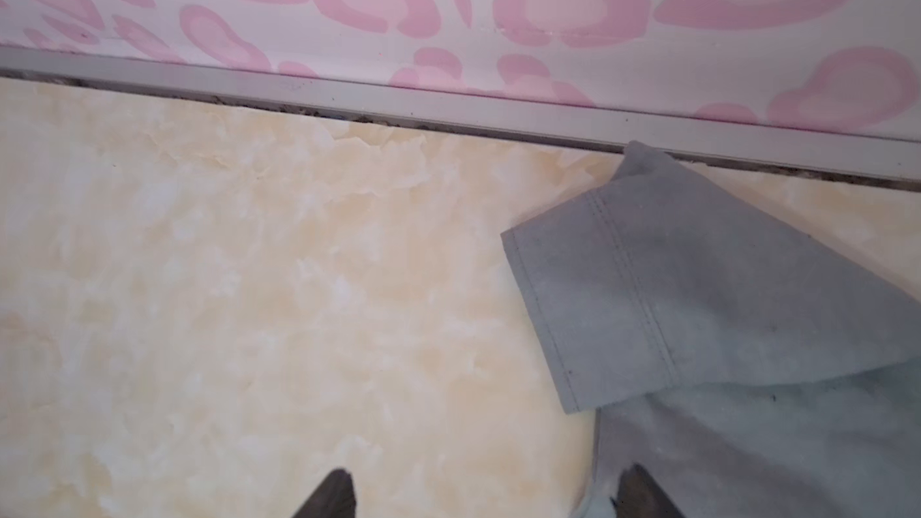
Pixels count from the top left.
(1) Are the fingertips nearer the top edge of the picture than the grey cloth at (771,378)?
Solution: No.
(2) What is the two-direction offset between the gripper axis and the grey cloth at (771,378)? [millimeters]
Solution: Move the gripper 130 millimeters right and 50 millimeters down.
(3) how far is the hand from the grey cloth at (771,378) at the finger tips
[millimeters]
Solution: I estimate 163 millimeters.
